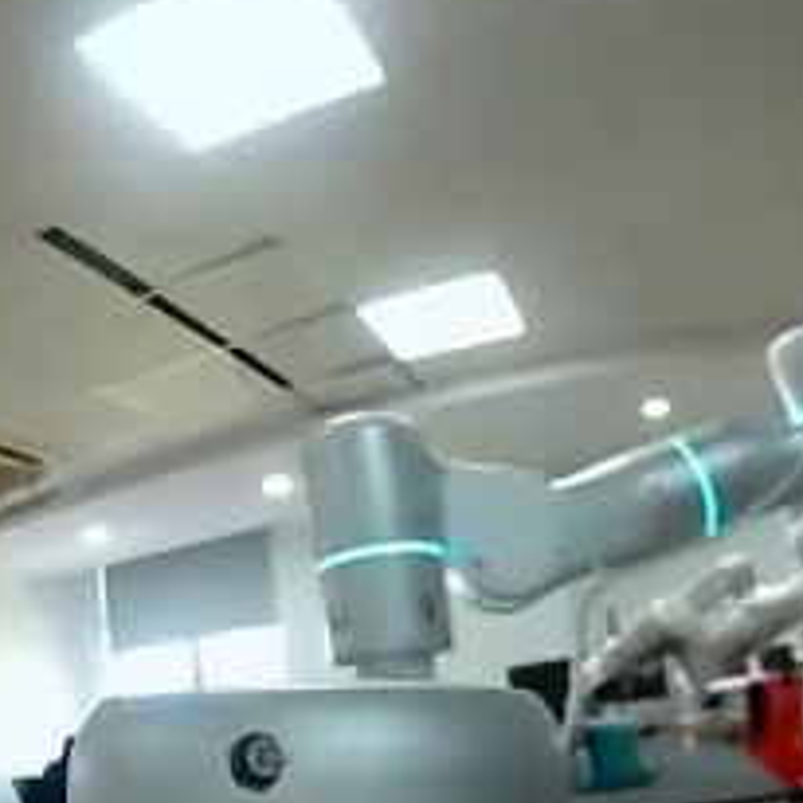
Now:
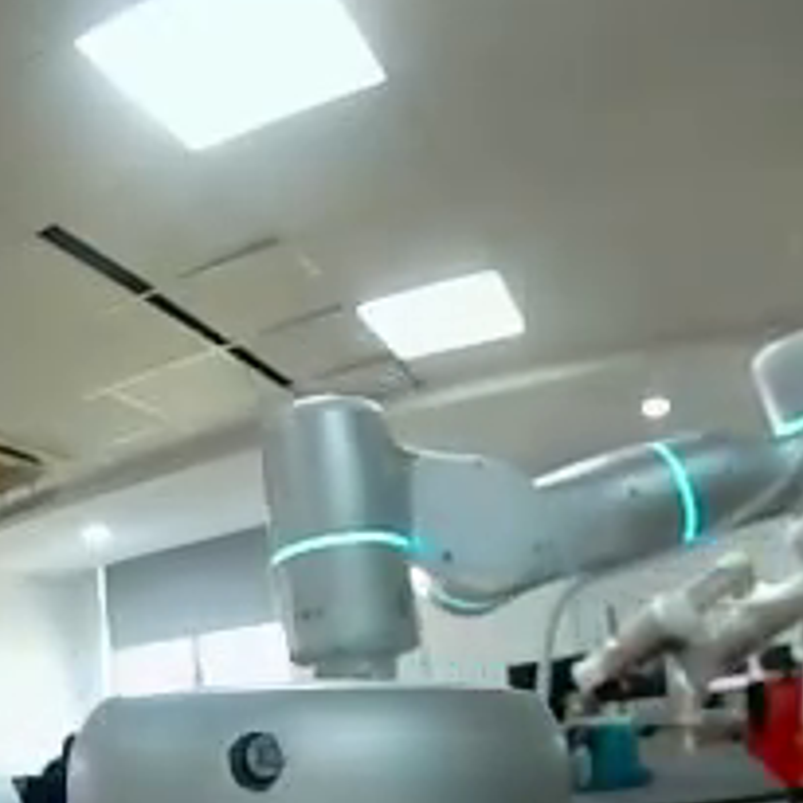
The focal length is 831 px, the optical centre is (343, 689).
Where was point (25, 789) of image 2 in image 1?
[25, 790]
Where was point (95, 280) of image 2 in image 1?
[95, 281]
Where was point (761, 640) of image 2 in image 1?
[761, 641]
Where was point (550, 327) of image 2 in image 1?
[550, 328]
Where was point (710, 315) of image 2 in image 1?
[708, 317]
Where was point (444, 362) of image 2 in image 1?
[445, 363]
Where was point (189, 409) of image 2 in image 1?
[189, 410]
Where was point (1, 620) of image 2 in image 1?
[2, 622]
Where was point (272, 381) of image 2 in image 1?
[272, 383]
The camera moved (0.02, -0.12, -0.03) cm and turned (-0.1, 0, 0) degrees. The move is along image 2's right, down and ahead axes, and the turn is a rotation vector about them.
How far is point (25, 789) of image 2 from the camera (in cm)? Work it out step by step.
Same point in image 1: (25, 790)
Lens distortion: too large to triangulate
Depth ~ 543.8 cm
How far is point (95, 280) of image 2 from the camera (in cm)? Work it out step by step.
Same point in image 1: (95, 281)
Lens distortion: too large to triangulate
Depth ~ 261.7 cm
